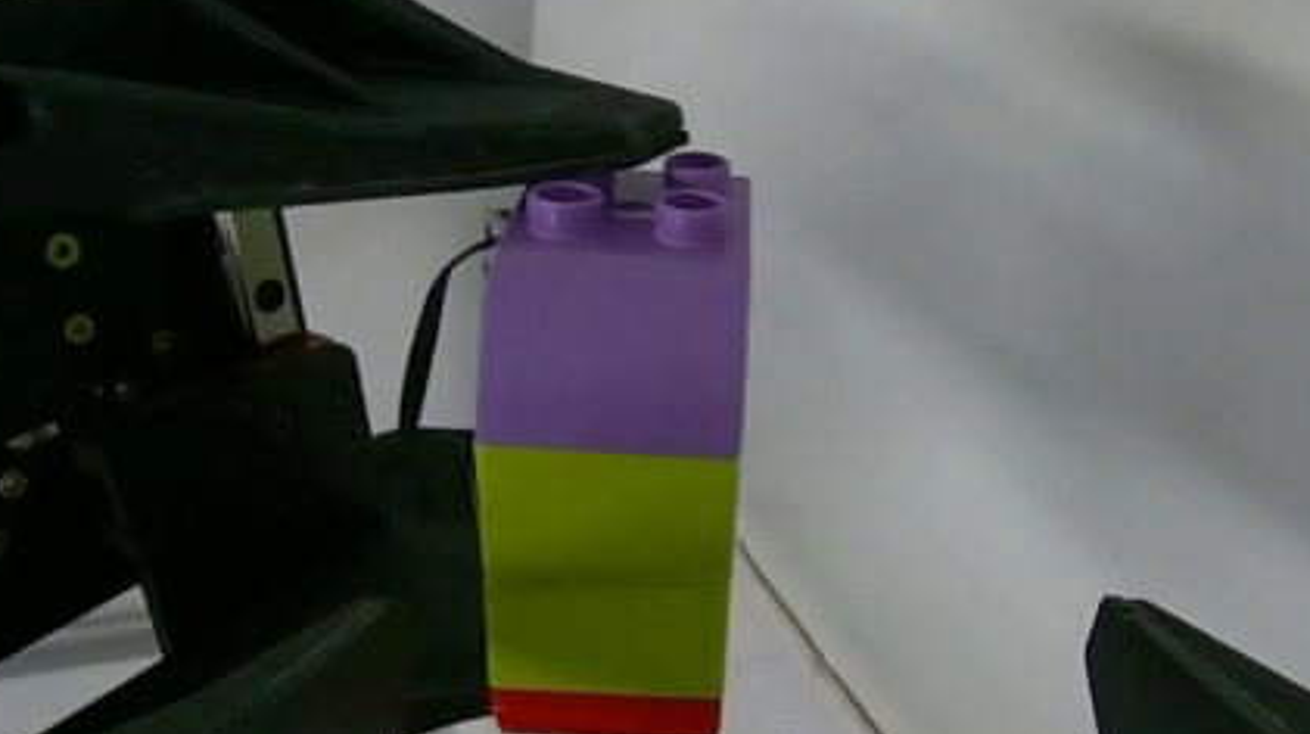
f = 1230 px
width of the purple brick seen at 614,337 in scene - 3.0 cm.
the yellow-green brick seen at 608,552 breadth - 3.1 cm.
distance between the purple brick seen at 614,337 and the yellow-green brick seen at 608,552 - 2.8 cm.
